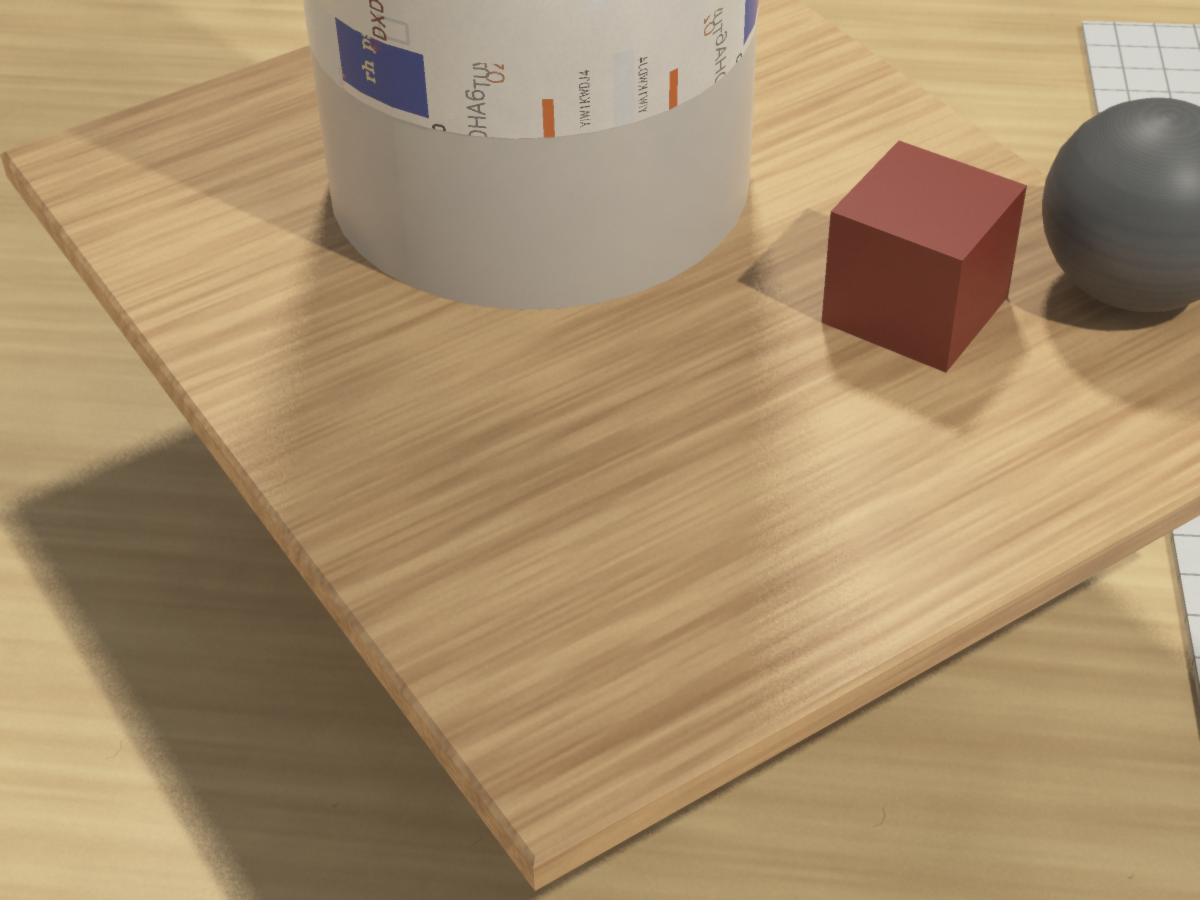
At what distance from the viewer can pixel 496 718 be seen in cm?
30.2

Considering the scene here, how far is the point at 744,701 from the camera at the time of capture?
0.304 meters

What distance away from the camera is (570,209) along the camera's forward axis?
358 mm

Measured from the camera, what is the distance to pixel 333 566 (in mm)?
326

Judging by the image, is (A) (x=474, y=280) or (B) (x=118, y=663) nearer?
(A) (x=474, y=280)

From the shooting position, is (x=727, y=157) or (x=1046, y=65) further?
(x=1046, y=65)

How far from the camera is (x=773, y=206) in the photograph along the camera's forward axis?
396 millimetres

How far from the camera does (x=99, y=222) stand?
396mm

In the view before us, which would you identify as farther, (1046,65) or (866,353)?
(1046,65)

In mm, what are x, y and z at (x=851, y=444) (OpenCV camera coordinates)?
(45, -1, 345)

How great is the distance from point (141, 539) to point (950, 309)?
0.189m

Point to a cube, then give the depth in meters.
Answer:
(921, 254), 0.344 meters

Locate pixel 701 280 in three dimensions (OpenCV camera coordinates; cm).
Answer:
(2.0, -3.3, 37.9)

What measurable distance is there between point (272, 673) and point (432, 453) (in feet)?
0.267

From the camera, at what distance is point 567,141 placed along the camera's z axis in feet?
1.138

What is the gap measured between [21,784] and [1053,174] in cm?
23.2

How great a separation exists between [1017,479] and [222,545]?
181 mm

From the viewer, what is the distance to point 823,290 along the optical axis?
376 mm
